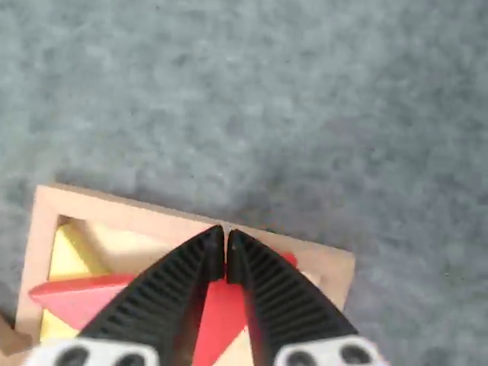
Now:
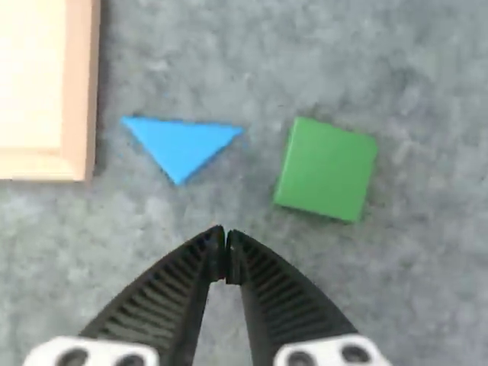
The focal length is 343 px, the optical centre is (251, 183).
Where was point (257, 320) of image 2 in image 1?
on the gripper
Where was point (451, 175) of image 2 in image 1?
out of view
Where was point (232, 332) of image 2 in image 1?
out of view
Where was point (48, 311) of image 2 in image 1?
out of view
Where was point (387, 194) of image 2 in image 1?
out of view
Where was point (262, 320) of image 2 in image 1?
on the gripper
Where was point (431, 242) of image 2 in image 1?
out of view
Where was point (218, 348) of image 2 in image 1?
out of view
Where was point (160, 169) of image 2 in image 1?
out of view
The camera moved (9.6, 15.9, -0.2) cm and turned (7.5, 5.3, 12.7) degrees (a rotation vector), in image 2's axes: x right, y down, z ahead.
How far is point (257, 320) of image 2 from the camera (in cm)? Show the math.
Match in image 1: it moves with the camera, so can't triangulate
Estimated depth ≈ 8.7 cm
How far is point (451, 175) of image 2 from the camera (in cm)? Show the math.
Match in image 1: out of view, so can't triangulate
Estimated depth ≈ 15.3 cm
